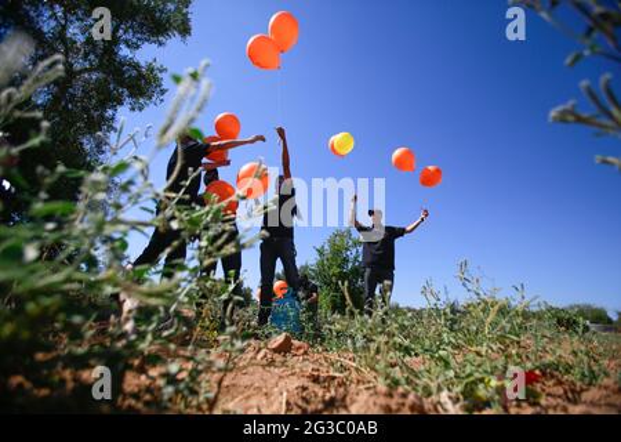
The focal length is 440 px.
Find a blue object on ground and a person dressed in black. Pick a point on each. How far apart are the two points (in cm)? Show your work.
Blue object on ground: at (286, 314), depth ≈ 440.0 cm
Person dressed in black: at (279, 236), depth ≈ 424.2 cm
Offset in the image plane ≈ 78.1 cm
Depth offset = 440.0 - 424.2 = 15.8 cm
Straight-line distance = √(offset in the image plane² + depth offset²) = √(78.1² + 15.8²) = 79.7 cm
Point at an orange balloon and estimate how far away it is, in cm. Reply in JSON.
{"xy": [284, 31], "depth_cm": 407.5}
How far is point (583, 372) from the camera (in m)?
2.04
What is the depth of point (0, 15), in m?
5.91
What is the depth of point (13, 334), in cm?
139.6
